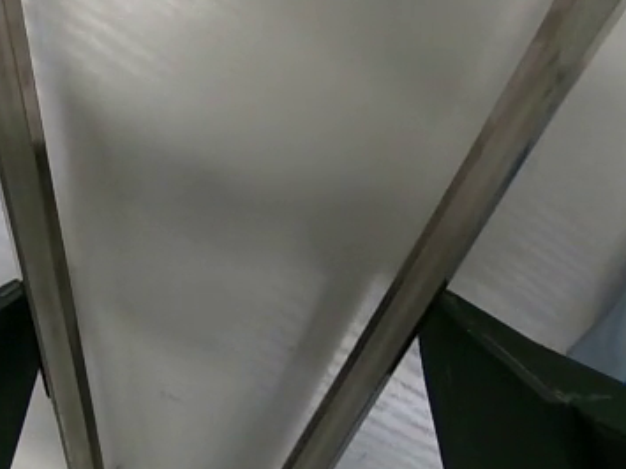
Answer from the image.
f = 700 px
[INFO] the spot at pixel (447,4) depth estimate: 12.9cm
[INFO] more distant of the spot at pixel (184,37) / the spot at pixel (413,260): the spot at pixel (413,260)
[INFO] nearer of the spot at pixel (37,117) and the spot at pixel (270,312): the spot at pixel (37,117)
